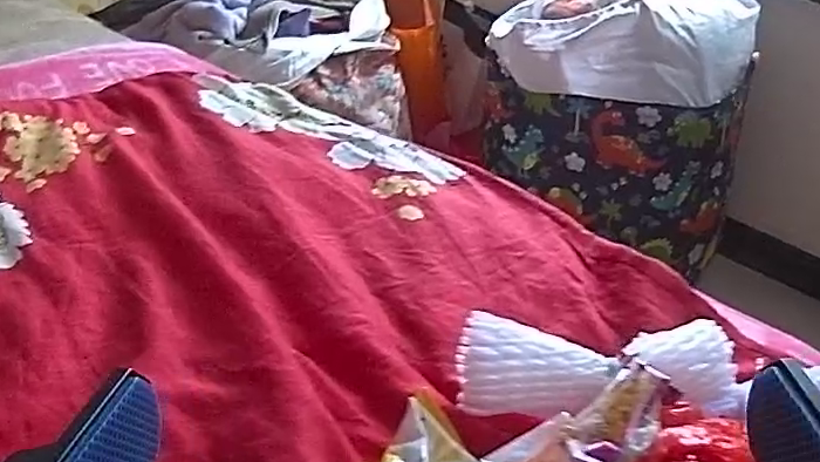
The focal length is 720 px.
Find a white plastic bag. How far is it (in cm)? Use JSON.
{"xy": [682, 52], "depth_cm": 117.1}
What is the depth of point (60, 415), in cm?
27.2
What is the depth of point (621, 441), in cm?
25.0
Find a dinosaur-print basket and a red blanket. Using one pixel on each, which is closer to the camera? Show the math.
Dinosaur-print basket: at (643, 174), depth ~ 124.8 cm
Red blanket: at (272, 222), depth ~ 45.8 cm
Comparison: 45.8 < 124.8
Closer to the camera: red blanket
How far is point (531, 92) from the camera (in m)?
1.306
